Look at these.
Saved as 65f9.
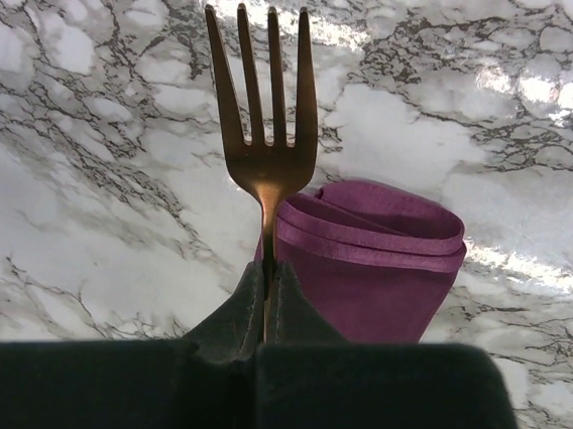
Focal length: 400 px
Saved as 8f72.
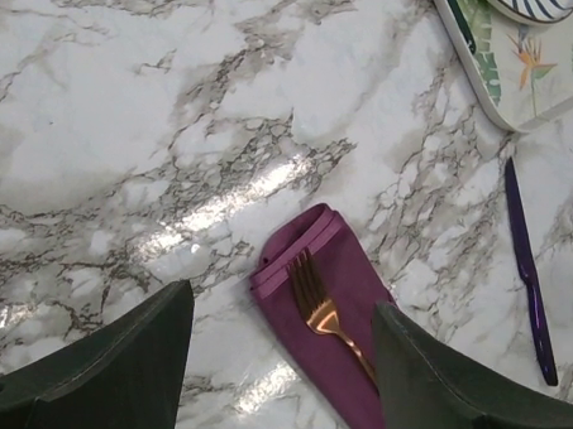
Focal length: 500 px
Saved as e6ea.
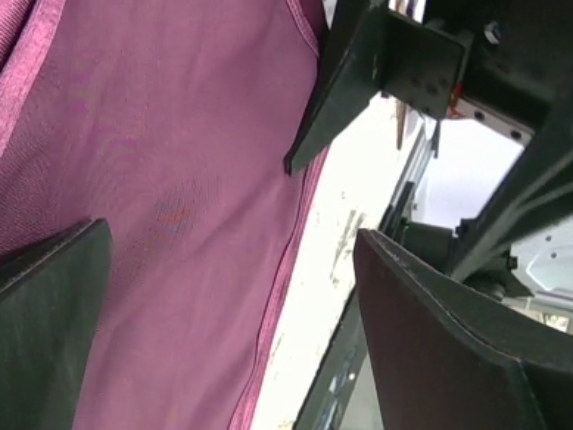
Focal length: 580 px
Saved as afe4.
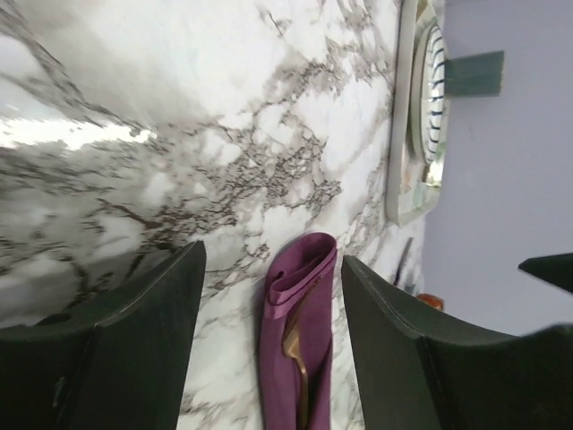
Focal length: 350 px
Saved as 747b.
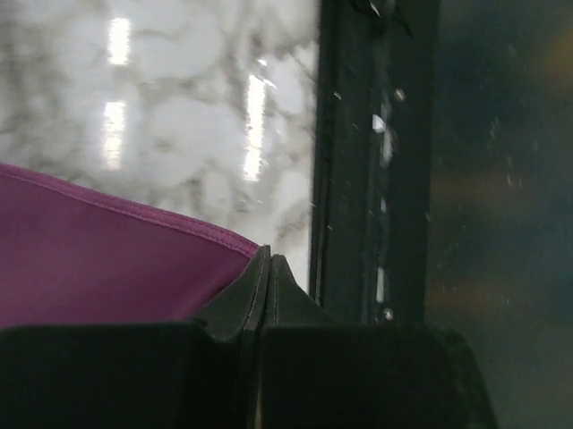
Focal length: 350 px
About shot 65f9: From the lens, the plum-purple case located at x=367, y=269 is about 6.4 in away.
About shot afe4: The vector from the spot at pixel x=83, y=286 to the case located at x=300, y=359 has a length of 6.6 in.
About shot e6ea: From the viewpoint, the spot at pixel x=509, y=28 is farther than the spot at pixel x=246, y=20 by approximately 1.2 in.
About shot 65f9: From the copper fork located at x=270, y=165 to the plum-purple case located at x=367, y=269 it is 2.8 in.
